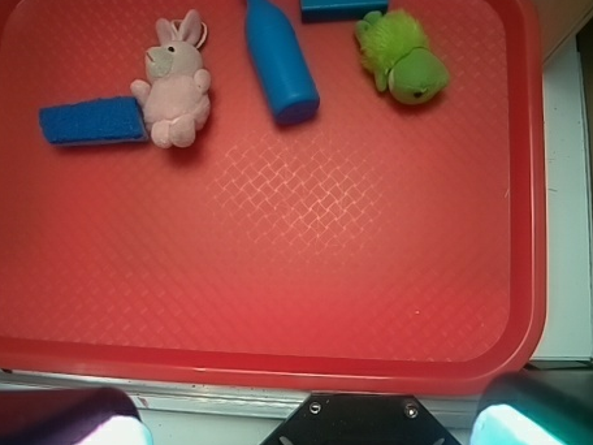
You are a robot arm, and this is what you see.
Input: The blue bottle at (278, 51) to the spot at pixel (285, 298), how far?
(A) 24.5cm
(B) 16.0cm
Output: B
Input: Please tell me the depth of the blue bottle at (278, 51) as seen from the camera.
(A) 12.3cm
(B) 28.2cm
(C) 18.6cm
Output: B
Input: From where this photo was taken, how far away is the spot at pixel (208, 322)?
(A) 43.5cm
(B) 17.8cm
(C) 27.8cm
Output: C
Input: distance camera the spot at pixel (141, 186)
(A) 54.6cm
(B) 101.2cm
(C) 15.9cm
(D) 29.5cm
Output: D
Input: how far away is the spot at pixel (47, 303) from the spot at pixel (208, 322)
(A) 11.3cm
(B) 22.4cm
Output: A
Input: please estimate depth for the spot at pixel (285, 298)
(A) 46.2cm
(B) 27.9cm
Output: B
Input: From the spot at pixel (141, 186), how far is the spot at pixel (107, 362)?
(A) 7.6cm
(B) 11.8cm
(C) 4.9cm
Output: B
